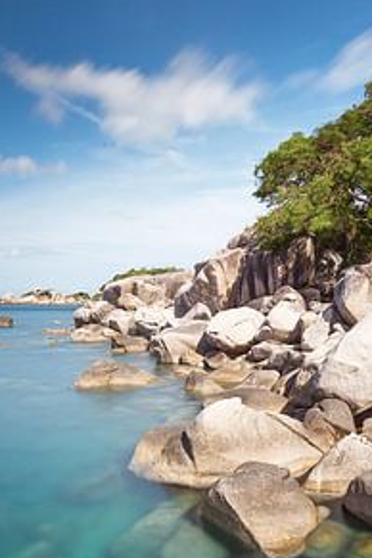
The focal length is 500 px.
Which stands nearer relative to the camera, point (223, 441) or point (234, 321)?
point (223, 441)

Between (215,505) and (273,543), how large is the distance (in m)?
0.95

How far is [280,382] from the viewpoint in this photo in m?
12.6

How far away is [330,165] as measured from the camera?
24.0 meters

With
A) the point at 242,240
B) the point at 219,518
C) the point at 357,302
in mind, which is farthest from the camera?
the point at 242,240

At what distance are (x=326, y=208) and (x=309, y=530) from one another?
1767 centimetres

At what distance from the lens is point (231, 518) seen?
19.4 feet

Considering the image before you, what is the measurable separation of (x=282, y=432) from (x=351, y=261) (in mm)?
15489

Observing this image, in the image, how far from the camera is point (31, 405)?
15.3 meters

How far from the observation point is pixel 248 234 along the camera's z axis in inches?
1185

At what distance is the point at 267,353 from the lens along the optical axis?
1611 centimetres

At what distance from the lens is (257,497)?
594 cm

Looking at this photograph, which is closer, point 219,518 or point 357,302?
point 219,518

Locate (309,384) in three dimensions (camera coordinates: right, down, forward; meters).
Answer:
(2.48, 2.12, 9.63)

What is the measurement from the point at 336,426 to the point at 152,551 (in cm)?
402

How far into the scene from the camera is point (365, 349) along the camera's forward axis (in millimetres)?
9216

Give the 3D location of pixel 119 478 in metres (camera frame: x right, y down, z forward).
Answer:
(-1.18, 3.58, 8.68)

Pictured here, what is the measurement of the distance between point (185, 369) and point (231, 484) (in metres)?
13.5

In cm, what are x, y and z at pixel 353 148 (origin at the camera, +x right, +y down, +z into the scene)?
(703, -526, 2136)

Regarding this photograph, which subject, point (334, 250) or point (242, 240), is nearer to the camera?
point (334, 250)

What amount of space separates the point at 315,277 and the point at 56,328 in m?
30.1

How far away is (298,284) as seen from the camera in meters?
24.1

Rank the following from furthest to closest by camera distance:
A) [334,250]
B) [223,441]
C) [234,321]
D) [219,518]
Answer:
[334,250] > [234,321] > [223,441] > [219,518]
